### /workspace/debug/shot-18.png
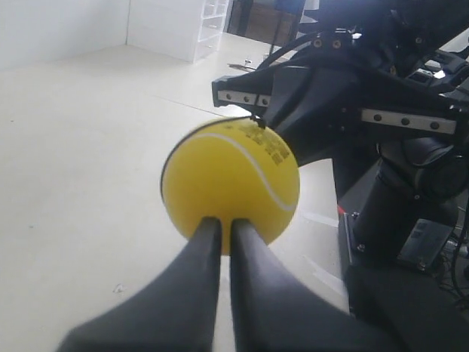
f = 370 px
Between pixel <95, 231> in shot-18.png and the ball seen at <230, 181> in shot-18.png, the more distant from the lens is pixel <95, 231> in shot-18.png.
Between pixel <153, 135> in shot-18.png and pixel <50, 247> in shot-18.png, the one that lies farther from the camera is pixel <153, 135> in shot-18.png.
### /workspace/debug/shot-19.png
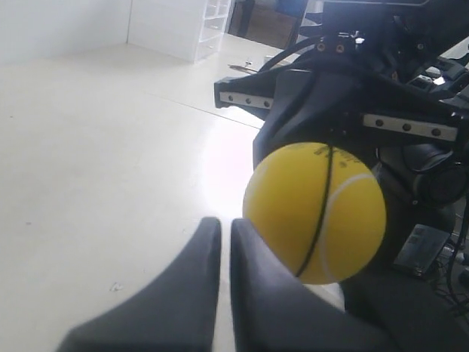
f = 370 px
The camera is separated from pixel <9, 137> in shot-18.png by 555 millimetres.
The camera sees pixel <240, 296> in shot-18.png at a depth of 81 millimetres.
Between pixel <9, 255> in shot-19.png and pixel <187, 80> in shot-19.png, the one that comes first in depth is pixel <9, 255> in shot-19.png.
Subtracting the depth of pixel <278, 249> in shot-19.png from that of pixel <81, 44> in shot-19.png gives 854 millimetres.
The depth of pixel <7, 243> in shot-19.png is 371 millimetres.
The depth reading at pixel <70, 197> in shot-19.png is 455 millimetres.
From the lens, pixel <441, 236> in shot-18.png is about 432 millimetres away.
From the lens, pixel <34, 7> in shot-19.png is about 804 millimetres away.
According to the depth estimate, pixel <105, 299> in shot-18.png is 344 millimetres from the camera.
